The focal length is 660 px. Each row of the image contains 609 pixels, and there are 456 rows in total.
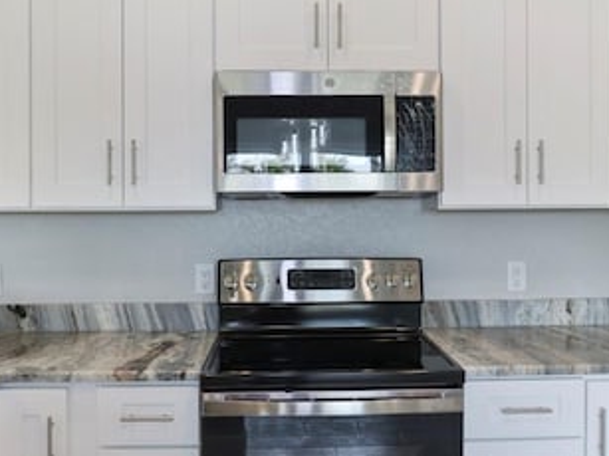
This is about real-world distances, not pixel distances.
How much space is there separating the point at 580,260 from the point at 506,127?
717mm

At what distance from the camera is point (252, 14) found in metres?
2.21

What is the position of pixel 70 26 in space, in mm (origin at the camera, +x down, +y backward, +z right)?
(-673, -2186, -782)

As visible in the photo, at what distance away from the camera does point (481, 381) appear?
6.38 ft

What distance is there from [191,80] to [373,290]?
0.99 metres

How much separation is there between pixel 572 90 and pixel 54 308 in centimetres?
204

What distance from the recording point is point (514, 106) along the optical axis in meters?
2.28

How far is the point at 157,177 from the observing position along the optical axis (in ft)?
7.26

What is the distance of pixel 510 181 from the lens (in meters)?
2.29

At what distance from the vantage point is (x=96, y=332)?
248cm

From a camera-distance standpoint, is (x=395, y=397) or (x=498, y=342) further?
(x=498, y=342)

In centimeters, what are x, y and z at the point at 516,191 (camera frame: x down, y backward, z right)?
(-13, -229, 74)

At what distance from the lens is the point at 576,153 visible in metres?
2.28

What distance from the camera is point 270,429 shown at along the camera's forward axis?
1.88m

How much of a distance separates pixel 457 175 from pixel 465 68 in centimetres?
37

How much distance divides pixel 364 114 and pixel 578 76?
771 mm

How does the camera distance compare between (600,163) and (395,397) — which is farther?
(600,163)

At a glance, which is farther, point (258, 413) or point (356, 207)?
point (356, 207)

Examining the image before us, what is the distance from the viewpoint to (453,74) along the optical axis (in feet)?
7.40

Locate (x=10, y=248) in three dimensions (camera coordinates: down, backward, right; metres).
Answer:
(0.08, -2.51, -1.12)

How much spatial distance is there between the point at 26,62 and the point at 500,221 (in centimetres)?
183
